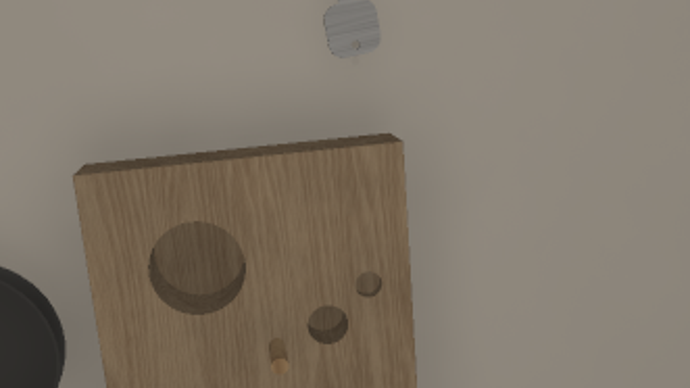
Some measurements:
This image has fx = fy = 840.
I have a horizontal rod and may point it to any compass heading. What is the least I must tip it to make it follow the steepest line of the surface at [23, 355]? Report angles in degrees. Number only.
0

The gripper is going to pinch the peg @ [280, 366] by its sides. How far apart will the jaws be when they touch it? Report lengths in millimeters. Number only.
8

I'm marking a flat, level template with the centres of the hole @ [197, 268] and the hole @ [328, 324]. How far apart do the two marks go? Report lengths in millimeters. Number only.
65

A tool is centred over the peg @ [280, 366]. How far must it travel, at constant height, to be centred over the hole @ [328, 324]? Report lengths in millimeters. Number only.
25

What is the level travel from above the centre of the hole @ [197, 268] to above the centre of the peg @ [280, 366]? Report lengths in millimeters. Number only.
52

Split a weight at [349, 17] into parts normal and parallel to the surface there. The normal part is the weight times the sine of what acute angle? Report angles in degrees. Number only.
90

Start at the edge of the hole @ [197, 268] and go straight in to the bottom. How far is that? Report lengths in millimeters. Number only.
30

